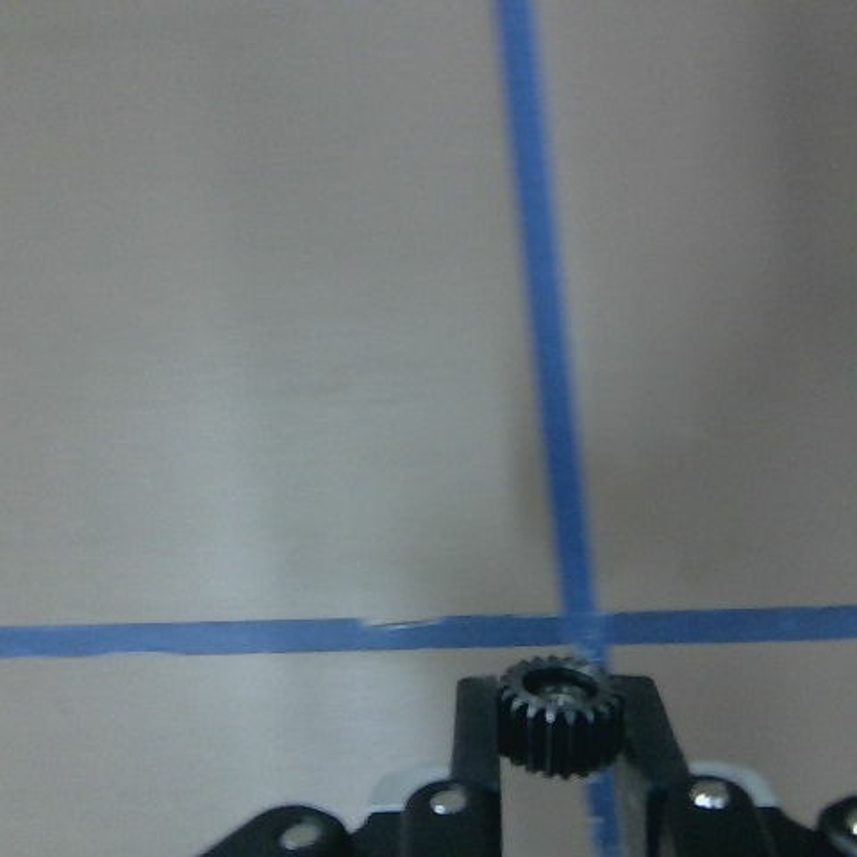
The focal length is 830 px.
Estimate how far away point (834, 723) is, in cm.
23.6
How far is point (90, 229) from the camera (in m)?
0.233
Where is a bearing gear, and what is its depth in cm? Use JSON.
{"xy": [557, 716], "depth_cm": 14.2}
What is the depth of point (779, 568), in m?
0.231
